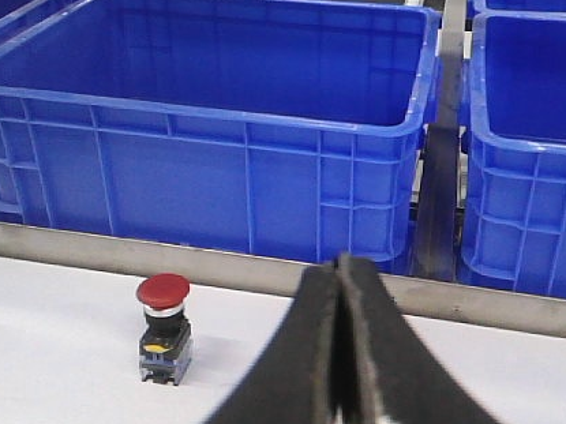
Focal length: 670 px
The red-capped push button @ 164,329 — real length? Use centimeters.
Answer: 8.2 cm
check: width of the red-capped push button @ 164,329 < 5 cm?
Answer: yes
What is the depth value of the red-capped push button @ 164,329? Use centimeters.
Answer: 49.6 cm
